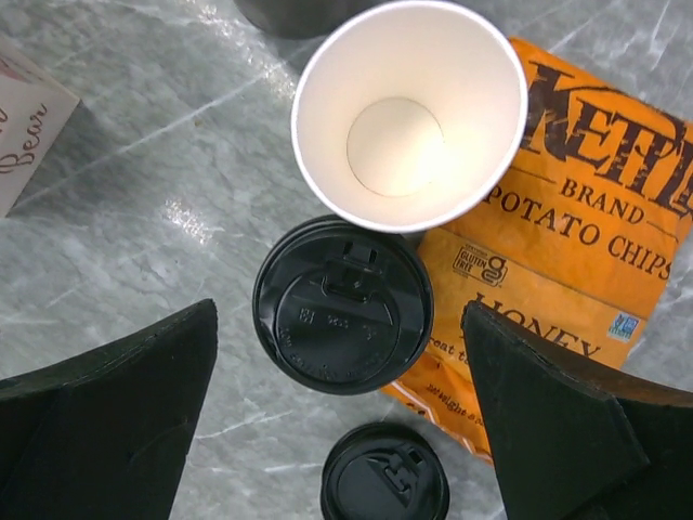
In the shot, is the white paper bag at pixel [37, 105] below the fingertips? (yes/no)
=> No.
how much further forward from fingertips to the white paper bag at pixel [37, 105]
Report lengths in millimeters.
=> Only counting the approach direction, the white paper bag at pixel [37, 105] is forward of the fingertip plane by 173 mm.
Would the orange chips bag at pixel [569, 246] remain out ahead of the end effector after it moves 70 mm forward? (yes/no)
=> Yes.
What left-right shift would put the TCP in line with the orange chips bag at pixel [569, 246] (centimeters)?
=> With respect to the gripper tips, the lateral displacement of the orange chips bag at pixel [569, 246] is 13.8 cm right.
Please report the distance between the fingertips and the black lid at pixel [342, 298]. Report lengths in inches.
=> The gap from the gripper tips to the black lid at pixel [342, 298] is around 2.0 in.
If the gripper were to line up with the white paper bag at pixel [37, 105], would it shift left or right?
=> For alignment with the white paper bag at pixel [37, 105], the direction of travel is left.
